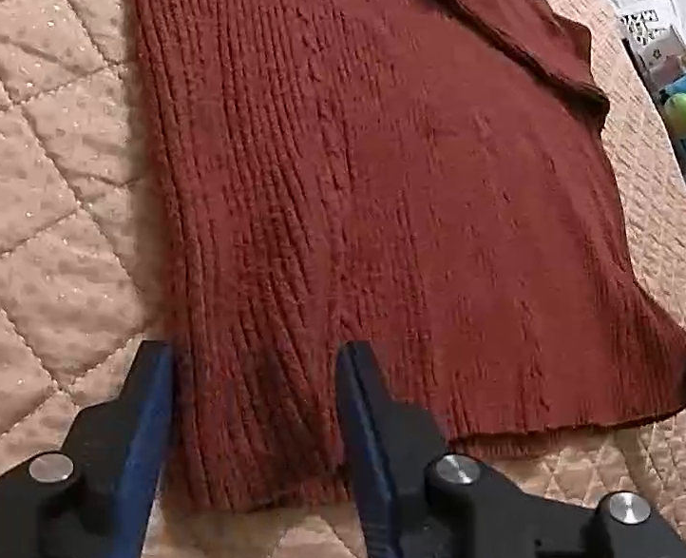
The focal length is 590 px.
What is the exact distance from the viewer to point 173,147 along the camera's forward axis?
13.8 cm

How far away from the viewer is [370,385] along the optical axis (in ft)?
0.345

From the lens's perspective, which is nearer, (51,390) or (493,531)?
(493,531)

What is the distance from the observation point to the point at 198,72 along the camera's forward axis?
0.487ft

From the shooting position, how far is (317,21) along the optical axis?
187 millimetres

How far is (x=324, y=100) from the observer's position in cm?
17.6

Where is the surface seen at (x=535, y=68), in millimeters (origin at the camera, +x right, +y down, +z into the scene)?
(116, -117, 312)

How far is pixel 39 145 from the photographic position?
118mm

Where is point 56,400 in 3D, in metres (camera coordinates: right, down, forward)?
(-0.057, 0.026, 0.107)

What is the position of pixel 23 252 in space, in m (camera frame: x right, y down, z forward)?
(-0.067, -0.004, 0.110)

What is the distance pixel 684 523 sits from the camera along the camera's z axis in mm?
332

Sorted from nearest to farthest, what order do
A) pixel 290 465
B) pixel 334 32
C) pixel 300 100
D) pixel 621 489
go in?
pixel 290 465
pixel 300 100
pixel 334 32
pixel 621 489

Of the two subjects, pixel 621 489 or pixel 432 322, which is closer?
pixel 432 322

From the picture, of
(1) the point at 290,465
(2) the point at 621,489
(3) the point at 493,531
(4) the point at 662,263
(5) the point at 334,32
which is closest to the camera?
(3) the point at 493,531

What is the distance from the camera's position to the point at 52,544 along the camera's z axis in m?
0.063

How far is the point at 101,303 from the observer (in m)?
0.120

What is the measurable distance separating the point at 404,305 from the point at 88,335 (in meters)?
0.090

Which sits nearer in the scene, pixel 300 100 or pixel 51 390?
pixel 51 390

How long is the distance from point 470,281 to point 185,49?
11.8 cm

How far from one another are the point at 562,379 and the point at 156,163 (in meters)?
0.173

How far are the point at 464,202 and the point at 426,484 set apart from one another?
0.473ft

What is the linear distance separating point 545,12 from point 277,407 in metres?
0.348

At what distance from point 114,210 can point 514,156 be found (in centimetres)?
18.4
